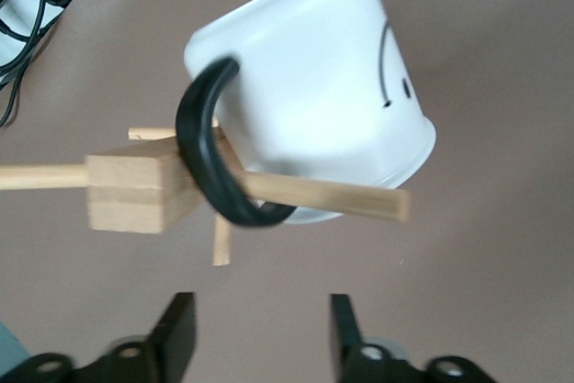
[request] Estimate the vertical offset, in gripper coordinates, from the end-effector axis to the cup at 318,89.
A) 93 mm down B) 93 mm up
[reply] B) 93 mm up
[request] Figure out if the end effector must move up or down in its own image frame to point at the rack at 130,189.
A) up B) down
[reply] A) up
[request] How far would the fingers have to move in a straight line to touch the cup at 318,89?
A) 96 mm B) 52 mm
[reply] A) 96 mm
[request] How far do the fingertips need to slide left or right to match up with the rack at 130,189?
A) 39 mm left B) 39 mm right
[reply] A) 39 mm left
